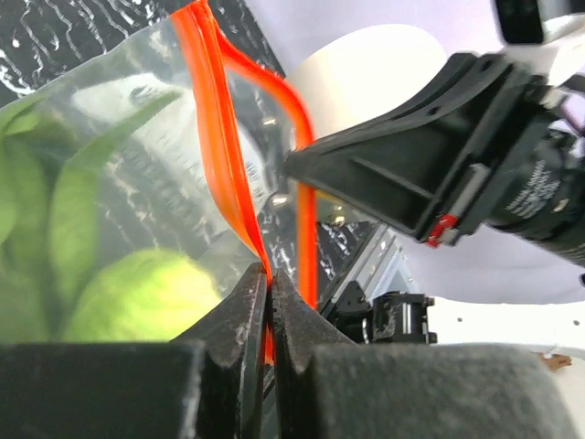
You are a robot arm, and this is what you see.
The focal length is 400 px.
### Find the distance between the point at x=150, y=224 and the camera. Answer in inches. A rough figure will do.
Somewhere near 17 inches.

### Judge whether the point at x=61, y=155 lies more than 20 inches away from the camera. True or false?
False

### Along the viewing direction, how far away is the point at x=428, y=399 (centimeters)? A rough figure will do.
The depth is 3 centimeters.

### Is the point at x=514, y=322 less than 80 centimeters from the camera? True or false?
True

